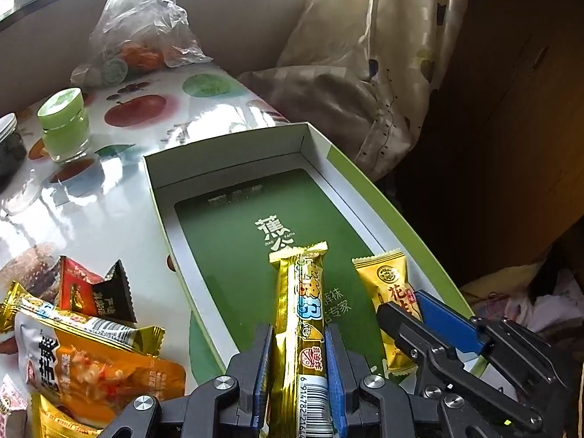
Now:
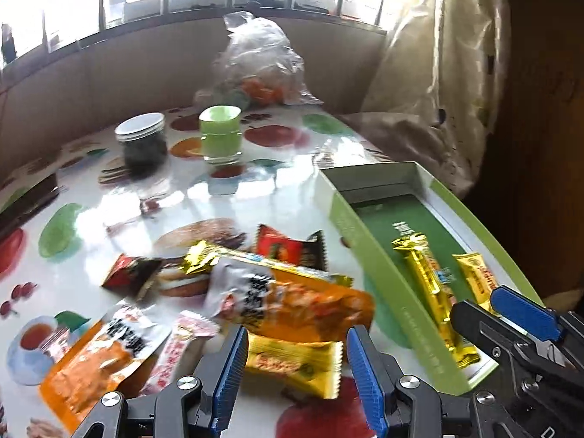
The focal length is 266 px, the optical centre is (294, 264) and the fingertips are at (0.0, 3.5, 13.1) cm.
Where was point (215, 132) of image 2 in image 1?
[54, 126]
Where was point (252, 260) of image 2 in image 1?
[42, 316]
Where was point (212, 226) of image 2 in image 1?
[34, 256]
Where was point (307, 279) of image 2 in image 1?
[94, 343]
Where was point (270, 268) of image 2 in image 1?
[55, 329]
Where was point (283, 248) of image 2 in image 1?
[78, 292]
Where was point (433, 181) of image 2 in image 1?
[331, 149]
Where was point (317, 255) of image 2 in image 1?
[118, 298]
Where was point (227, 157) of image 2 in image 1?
[72, 151]
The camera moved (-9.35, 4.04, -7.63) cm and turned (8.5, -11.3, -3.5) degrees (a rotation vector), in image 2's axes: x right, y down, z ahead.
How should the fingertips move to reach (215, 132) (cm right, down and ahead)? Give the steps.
Match in image 1: (54, 126)
Lens distortion: too large to triangulate
Depth by eye ≈ 27.9 cm
Right of the camera ≈ -9.4 cm
Down from the camera ≈ -15.7 cm
From the fingertips = (right, down, depth) - fingertips = (-9.4, -15.7, 27.9) - (0.0, 3.5, 13.1) = (-9.4, -19.2, 14.8) cm
If I closed now, would that point be between the fingertips? no
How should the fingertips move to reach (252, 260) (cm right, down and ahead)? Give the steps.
Match in image 1: (42, 316)
Lens distortion: too large to triangulate
Depth by eye ≈ 19.4 cm
Right of the camera = (x - centre x) × depth / focal length = (252 - 294) × 19.4 / 266 = -3.1 cm
Down from the camera = (y - centre y) × depth / focal length = (260 - 264) × 19.4 / 266 = -0.3 cm
From the fingertips = (right, down, depth) - fingertips = (-3.1, -0.3, 19.4) - (0.0, 3.5, 13.1) = (-3.1, -3.8, 6.3) cm
If I closed now, would that point be between the fingertips? no
